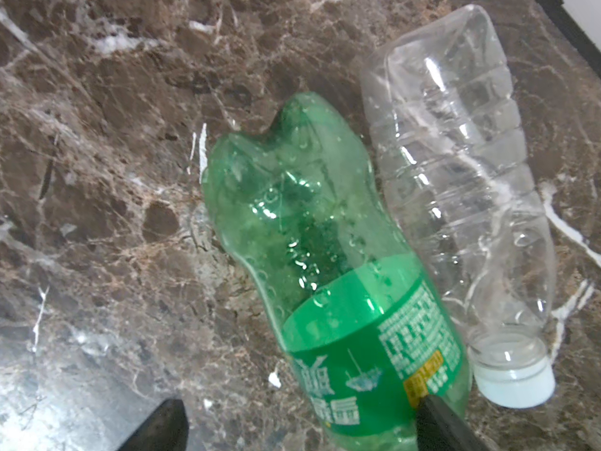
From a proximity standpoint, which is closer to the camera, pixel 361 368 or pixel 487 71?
pixel 361 368

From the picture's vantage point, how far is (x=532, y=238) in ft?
0.43

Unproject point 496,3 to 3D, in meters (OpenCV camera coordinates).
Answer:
(0.110, -0.116, 0.182)

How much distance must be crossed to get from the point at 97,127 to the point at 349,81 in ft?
0.40

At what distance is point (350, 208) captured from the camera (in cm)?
10.3

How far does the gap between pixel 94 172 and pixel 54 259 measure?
0.128 ft

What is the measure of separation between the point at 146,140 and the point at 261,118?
0.175ft

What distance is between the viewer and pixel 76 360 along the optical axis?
0.451 feet

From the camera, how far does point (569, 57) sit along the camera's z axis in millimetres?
188

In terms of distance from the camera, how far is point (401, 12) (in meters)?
0.17

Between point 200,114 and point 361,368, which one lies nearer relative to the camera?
point 361,368

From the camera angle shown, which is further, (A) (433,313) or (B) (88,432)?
(B) (88,432)

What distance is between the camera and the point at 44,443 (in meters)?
0.13

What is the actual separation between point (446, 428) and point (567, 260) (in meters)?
0.16

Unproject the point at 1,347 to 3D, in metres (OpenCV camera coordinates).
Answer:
(-0.124, 0.048, 0.133)

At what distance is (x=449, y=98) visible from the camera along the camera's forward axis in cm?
12.7

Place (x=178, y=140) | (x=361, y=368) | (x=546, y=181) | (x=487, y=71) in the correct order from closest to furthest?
(x=361, y=368), (x=487, y=71), (x=178, y=140), (x=546, y=181)

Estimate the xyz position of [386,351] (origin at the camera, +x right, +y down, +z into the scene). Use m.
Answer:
(0.026, 0.035, 0.096)

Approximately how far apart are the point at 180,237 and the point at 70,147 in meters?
0.06

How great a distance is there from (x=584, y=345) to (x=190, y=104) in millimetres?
242

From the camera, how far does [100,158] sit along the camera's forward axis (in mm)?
144

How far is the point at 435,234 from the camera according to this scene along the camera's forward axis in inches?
5.26

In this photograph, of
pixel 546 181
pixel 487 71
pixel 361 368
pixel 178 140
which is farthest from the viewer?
pixel 546 181
